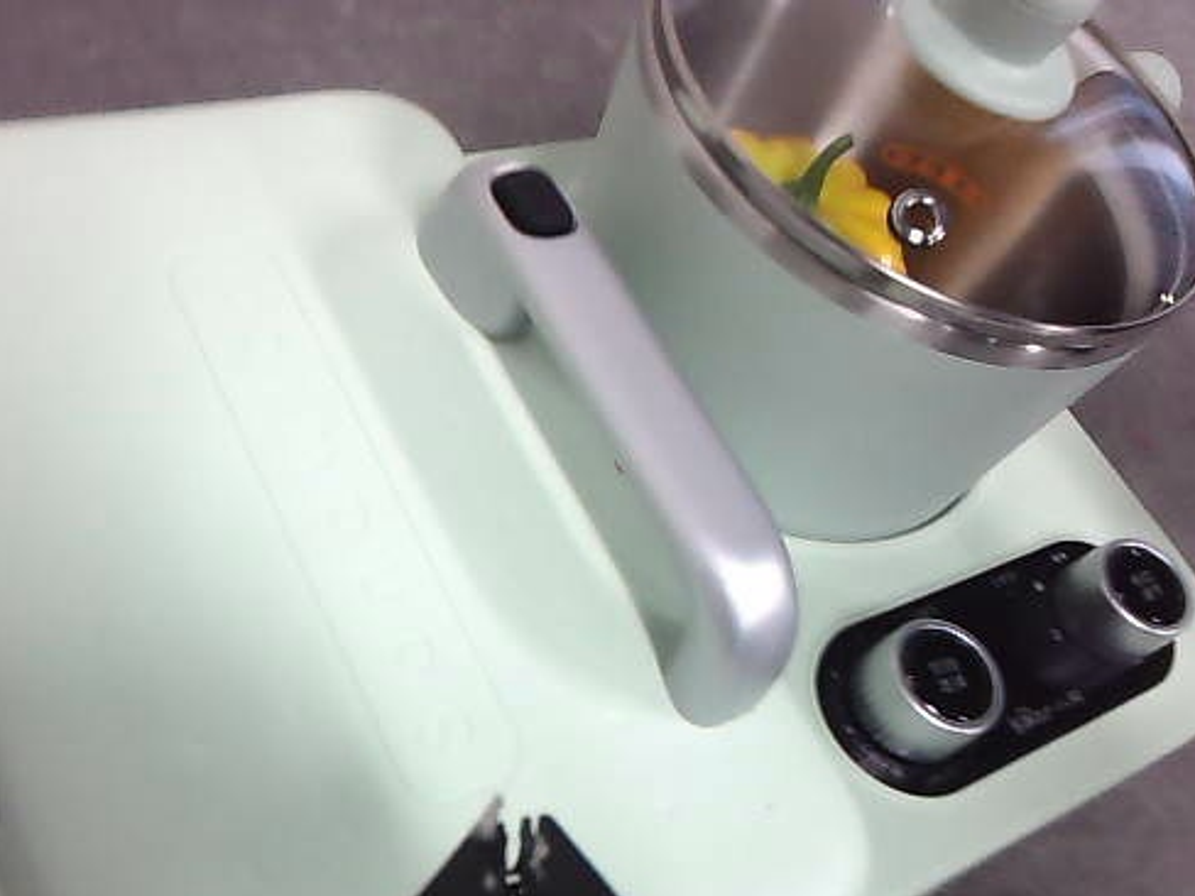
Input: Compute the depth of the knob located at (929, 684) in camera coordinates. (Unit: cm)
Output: Estimated at 28 cm.
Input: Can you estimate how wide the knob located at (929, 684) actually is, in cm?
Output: 4 cm or so.
